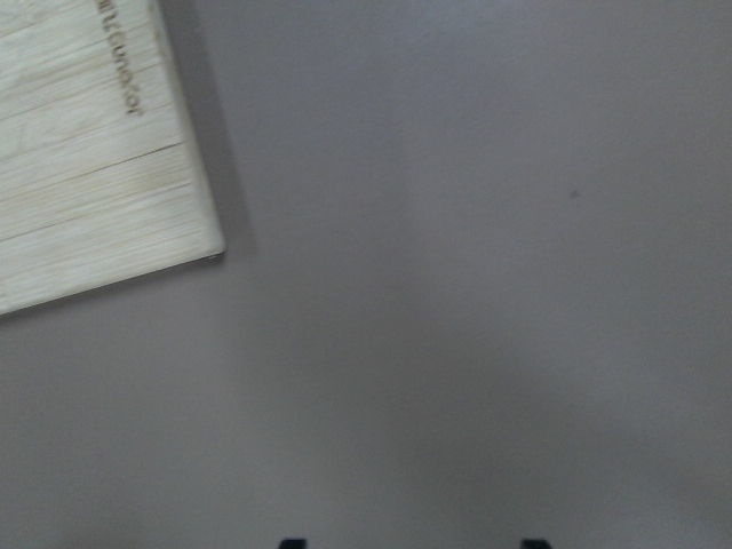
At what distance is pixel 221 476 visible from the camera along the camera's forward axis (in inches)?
13.31

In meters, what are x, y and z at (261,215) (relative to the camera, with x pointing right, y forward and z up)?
(-0.063, 0.315, 0.034)

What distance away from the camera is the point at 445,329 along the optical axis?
30.8 centimetres

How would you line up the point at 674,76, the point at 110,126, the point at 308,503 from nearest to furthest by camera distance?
the point at 674,76
the point at 110,126
the point at 308,503

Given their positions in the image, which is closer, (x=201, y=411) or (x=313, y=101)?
(x=313, y=101)

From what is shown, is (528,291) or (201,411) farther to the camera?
(201,411)

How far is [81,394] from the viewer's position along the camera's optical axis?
1.135ft

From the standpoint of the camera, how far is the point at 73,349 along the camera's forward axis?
1.126ft

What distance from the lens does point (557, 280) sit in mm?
296

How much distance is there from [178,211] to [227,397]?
119 mm

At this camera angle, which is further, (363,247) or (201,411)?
(201,411)

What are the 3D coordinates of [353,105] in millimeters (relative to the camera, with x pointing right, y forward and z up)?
(-8, 300, 95)

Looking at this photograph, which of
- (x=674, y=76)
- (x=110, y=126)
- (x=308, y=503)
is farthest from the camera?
(x=308, y=503)

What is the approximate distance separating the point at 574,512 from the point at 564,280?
137 millimetres

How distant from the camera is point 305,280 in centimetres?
31.6

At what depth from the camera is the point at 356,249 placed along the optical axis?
1.016ft

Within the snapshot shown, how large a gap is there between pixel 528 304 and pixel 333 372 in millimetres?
121

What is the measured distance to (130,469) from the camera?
34.7 centimetres

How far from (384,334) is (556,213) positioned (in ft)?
0.389

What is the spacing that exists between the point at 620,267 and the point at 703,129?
0.270ft

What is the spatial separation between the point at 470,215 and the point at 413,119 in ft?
0.206

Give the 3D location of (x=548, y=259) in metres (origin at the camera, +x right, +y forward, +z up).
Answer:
(0.101, 0.295, 0.008)

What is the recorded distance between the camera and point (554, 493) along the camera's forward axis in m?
0.309
